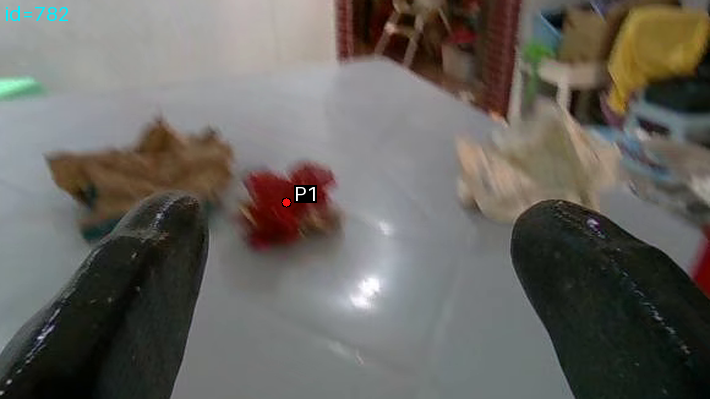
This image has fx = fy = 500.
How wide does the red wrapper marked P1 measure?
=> 66mm
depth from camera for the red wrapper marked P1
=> 331mm
